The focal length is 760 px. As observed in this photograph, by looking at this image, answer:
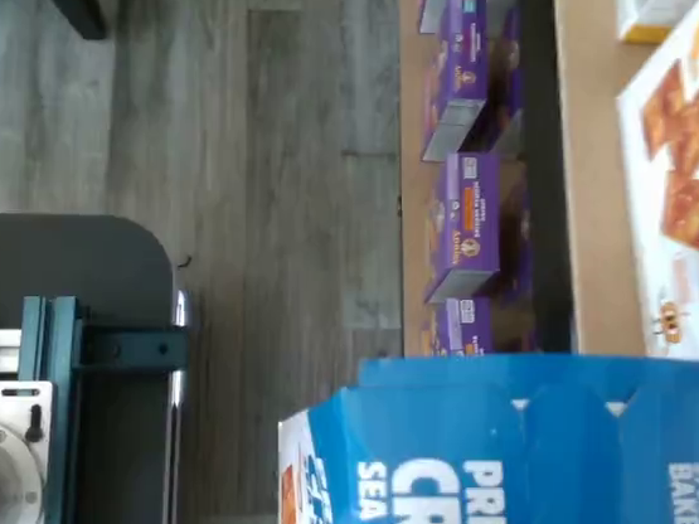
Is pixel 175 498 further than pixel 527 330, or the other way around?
pixel 527 330

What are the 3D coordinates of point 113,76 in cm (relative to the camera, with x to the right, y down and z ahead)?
(-35.5, -28.0, 115.3)

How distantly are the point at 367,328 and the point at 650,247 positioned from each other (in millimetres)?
746

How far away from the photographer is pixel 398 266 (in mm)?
1095

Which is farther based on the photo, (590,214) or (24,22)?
(24,22)

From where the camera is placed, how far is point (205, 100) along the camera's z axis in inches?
45.24

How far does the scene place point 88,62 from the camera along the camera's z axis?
1157mm

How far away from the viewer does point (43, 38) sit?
1165 millimetres

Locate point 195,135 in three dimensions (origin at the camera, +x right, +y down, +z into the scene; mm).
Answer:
(-229, -188, 1133)

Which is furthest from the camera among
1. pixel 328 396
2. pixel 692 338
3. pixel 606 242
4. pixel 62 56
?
pixel 62 56

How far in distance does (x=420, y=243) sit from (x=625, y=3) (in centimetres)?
66.8

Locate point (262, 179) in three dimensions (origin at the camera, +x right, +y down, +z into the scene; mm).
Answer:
(-128, -122, 1120)

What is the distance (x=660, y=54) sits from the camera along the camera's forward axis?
13.07 inches

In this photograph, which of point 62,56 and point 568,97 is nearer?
point 568,97

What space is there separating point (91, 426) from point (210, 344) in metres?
0.358

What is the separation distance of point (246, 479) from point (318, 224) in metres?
0.367

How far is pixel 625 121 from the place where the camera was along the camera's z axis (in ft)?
1.204

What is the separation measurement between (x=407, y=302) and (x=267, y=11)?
0.522 meters

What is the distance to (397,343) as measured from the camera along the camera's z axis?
1.065 meters

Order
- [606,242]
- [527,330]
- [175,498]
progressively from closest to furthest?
[606,242]
[175,498]
[527,330]

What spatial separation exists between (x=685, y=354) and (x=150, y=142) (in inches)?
37.31

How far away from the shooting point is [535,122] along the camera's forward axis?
0.426 meters

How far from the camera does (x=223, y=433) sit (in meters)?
1.023
